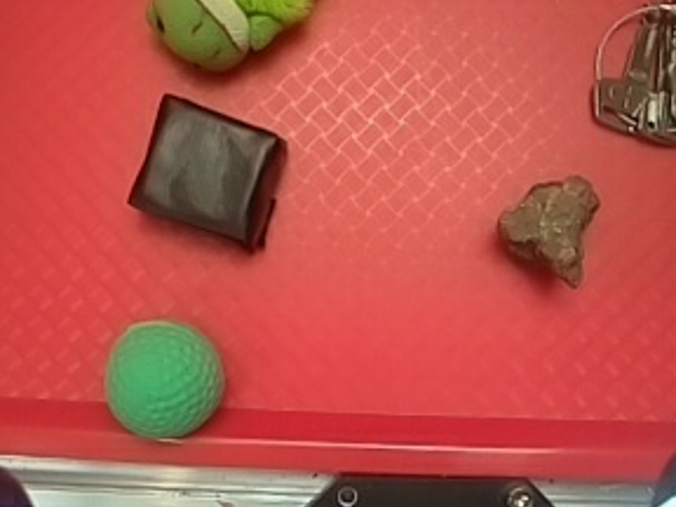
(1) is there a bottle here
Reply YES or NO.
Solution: NO
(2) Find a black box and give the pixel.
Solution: x=212, y=170
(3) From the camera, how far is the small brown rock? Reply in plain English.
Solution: Looks like 27.7 cm.
